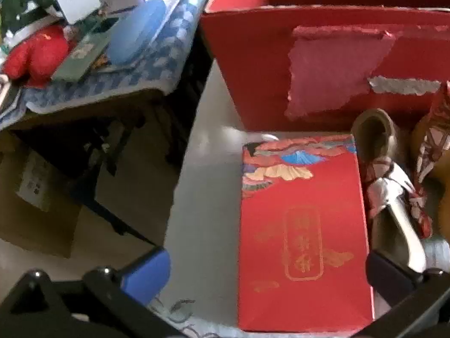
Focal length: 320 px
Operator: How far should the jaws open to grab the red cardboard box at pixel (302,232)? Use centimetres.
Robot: 7.5 cm
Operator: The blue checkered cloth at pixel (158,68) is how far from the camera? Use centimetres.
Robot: 37.7 cm
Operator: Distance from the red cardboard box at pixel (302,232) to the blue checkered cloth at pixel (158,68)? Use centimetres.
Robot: 30.4 cm
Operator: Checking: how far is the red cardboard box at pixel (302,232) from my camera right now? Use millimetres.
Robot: 185 mm
